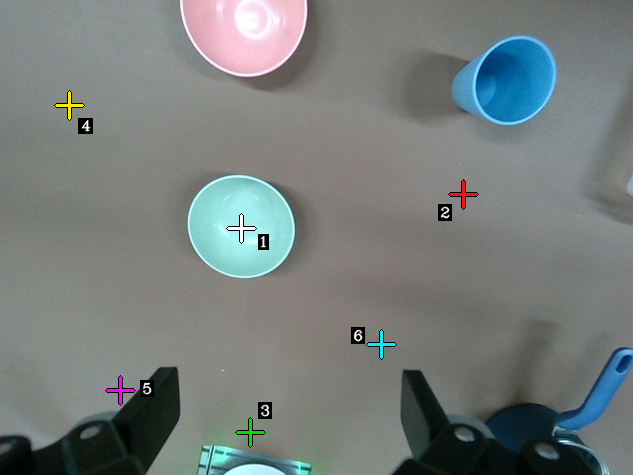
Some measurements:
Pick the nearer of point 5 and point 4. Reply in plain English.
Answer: Should be point 4.
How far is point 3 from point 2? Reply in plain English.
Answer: The distance is about 52.5 cm.
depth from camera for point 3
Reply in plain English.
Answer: Approximately 65.9 cm.
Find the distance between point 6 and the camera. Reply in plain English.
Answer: Roughly 60.3 cm.
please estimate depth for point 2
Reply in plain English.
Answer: I'd estimate 52.7 cm.
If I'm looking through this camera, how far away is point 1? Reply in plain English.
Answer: Point 1 sits about 53.5 cm away.
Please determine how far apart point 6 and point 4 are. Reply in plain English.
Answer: That's roughly 55.1 cm.
